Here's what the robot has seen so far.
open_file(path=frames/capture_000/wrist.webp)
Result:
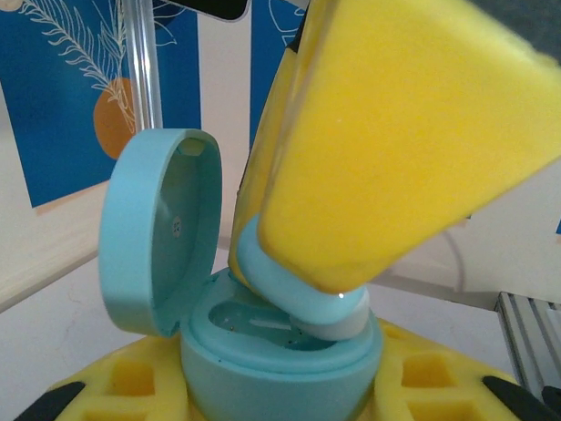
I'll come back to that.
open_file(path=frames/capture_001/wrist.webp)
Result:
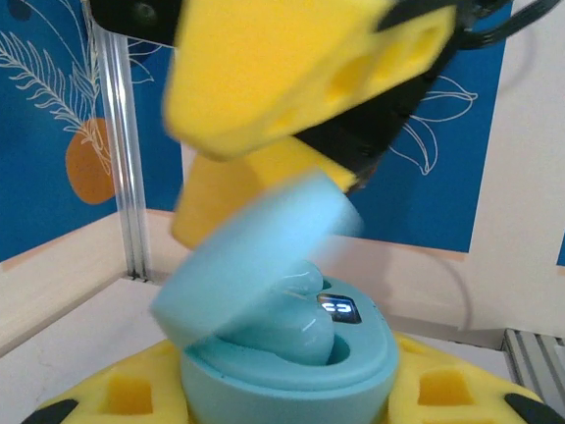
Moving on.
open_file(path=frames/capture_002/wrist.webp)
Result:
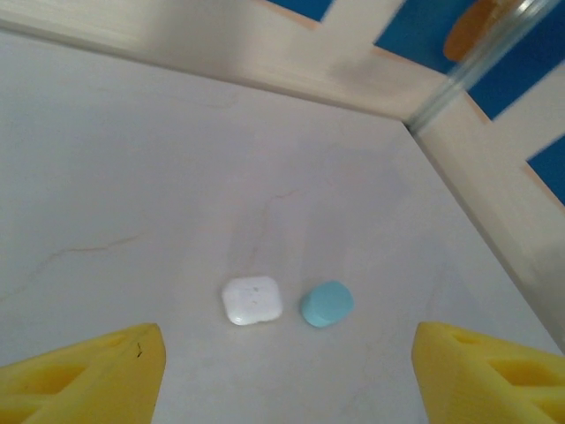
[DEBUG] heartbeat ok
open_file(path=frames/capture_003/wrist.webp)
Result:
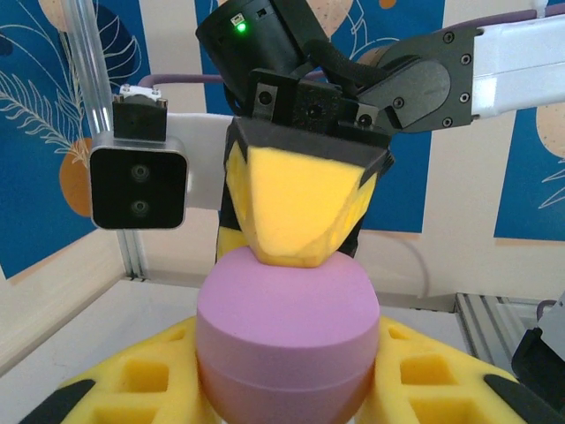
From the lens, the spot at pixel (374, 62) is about 21 centimetres away.
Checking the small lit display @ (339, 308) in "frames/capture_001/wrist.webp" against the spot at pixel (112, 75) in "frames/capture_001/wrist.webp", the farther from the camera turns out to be the spot at pixel (112, 75) in "frames/capture_001/wrist.webp".
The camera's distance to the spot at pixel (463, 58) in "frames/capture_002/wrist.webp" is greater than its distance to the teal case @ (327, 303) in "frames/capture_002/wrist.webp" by 38 centimetres.
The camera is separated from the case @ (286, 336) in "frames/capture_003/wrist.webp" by 6 centimetres.
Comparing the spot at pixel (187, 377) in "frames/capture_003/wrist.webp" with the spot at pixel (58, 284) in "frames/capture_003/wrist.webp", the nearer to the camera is the spot at pixel (187, 377) in "frames/capture_003/wrist.webp".
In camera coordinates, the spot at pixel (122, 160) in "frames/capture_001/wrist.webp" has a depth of 77 centimetres.
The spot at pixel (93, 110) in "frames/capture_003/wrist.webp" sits 71 centimetres from the camera.
